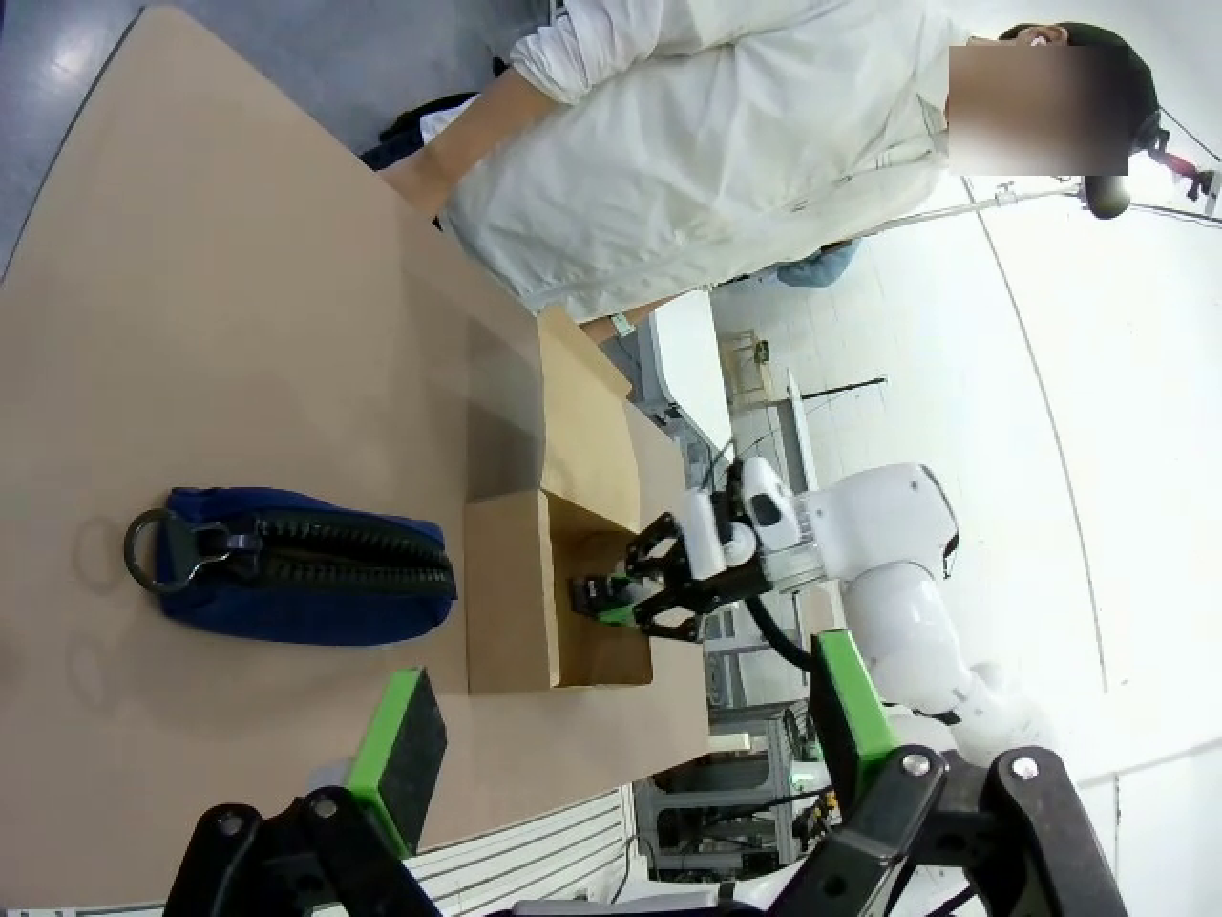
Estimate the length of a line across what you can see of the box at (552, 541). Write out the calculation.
Actual size ≈ 39.6 cm
Opposite edges: (539, 318), (561, 686)
Size in pixels = sqrt((561 - 539)^2 + (686 - 318)^2) = 369 px
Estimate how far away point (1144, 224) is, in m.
3.539
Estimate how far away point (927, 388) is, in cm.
406.7
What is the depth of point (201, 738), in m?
0.335
